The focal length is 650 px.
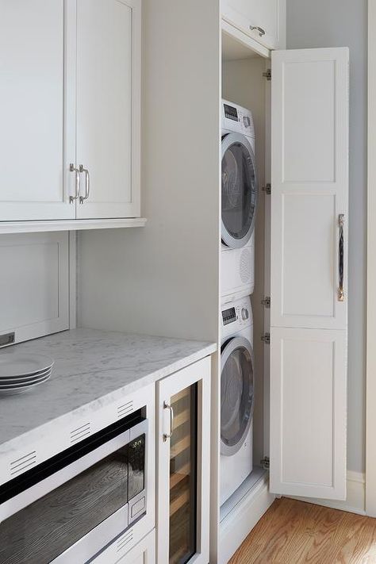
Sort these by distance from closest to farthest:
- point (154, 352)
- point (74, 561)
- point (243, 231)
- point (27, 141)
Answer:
point (74, 561) → point (27, 141) → point (154, 352) → point (243, 231)

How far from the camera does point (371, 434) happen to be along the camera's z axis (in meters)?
2.97

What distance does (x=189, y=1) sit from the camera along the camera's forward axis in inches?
92.5

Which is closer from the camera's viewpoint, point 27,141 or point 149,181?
point 27,141

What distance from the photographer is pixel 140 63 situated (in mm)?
2395

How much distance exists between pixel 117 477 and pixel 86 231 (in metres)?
1.12

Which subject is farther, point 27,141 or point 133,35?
point 133,35

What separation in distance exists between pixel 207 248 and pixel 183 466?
78cm

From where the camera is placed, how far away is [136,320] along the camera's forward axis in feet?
8.29

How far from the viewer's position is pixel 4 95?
1.76 metres

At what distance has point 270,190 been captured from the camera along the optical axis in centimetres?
289

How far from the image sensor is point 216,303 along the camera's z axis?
2373 mm

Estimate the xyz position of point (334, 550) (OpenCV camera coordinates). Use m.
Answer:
(0.61, 1.11, 2.68)

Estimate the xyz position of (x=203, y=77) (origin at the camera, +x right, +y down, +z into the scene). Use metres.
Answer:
(0.06, -0.74, 2.34)

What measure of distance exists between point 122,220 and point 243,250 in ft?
2.11

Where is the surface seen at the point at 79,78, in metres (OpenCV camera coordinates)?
(-0.35, -0.65, 2.07)

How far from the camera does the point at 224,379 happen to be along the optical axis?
2607 millimetres

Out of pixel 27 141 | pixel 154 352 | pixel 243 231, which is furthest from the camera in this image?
pixel 243 231

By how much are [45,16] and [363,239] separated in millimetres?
1711

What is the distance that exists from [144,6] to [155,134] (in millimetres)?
476

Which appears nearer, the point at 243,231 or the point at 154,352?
the point at 154,352

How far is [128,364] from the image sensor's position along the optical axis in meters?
2.03

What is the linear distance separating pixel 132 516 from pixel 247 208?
55.5 inches
